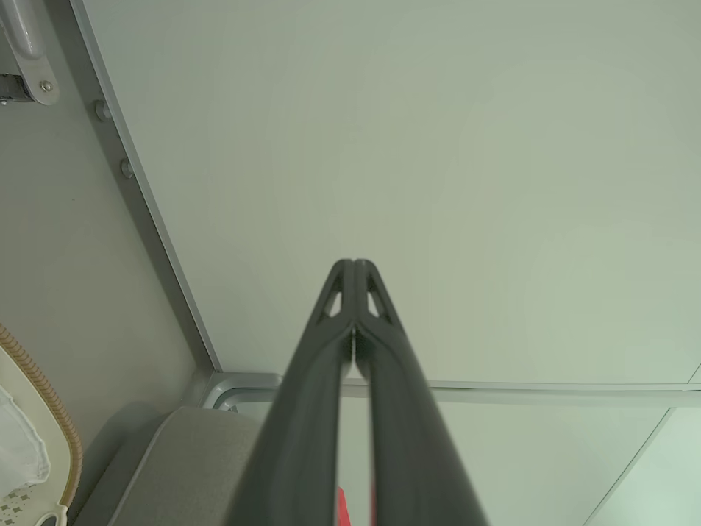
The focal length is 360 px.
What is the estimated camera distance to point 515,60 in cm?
45.4

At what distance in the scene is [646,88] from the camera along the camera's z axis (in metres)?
0.457

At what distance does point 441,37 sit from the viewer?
44.6 centimetres

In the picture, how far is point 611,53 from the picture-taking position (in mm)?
438

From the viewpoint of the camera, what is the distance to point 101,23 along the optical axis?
0.451 meters

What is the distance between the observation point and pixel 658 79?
0.449 meters

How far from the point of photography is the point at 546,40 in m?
0.437

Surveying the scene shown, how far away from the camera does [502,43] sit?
444mm

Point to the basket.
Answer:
[11, 350]
